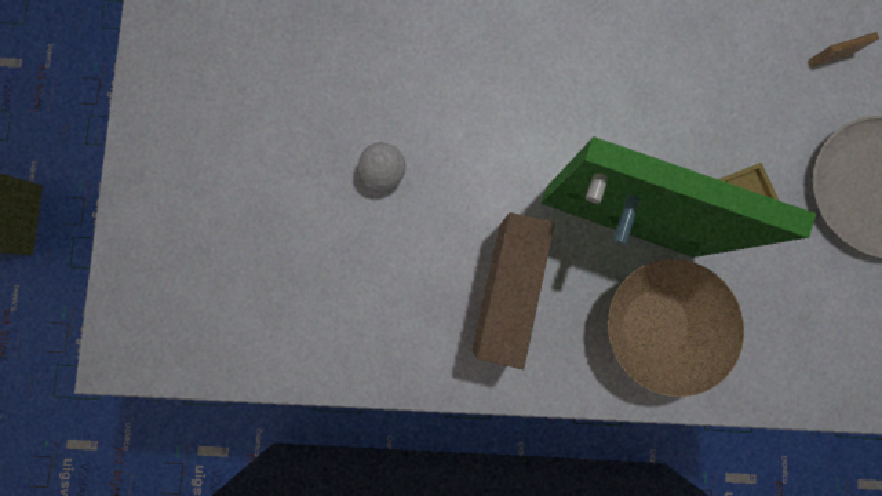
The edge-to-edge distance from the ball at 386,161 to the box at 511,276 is 132mm.
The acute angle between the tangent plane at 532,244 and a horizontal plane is 0°.
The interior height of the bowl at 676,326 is 52mm.
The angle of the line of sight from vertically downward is 6°.
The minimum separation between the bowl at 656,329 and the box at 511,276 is 85mm.
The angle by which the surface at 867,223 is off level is 0°.
